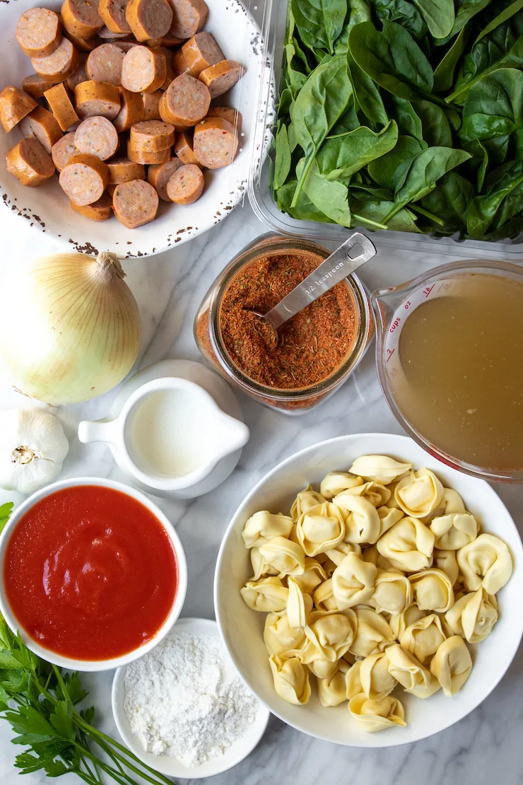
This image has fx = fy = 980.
[request] Quick one: is the small white dish of flour under 0.12m wide? Yes or no?
[reply] Yes
[request] Tell me the distance from the camera to the metal measuring spoon. Answer in m. Round it.
[reply] 0.46m
[request] In the real world, how long is the single tortellini at (379, 468) in m? Round it.
[reply] 0.03m
